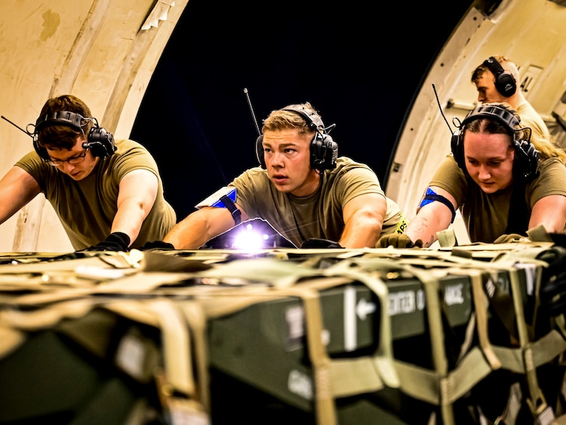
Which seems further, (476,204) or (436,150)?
(436,150)

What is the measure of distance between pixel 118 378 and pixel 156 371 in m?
0.05

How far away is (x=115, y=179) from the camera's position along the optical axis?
2.80m

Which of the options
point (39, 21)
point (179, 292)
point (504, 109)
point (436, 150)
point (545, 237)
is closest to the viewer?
point (179, 292)

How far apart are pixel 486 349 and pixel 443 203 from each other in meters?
1.68

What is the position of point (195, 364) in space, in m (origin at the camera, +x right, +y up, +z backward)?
(-0.08, -0.15, -0.63)

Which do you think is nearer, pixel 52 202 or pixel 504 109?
pixel 504 109

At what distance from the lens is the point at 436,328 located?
97 centimetres

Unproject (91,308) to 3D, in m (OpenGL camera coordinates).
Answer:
(-0.18, -0.09, -0.62)

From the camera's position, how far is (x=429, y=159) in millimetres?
4997

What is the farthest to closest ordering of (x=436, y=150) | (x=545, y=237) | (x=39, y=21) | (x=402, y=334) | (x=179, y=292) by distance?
1. (x=436, y=150)
2. (x=39, y=21)
3. (x=545, y=237)
4. (x=402, y=334)
5. (x=179, y=292)

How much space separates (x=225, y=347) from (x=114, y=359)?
0.11 m

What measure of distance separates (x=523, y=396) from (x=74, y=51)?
281cm

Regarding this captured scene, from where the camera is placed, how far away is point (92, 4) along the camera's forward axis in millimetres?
3143

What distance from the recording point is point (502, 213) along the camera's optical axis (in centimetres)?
262

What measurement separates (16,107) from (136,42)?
0.71m

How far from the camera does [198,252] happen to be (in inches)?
65.9

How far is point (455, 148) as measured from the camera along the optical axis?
252 centimetres

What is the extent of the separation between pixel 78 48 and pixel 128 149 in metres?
0.75

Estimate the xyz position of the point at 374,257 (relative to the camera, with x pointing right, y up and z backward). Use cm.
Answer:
(18, -9, -130)

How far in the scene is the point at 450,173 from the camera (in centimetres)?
272

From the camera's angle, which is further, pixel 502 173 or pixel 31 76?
pixel 31 76

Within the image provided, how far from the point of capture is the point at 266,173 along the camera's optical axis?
3097 millimetres
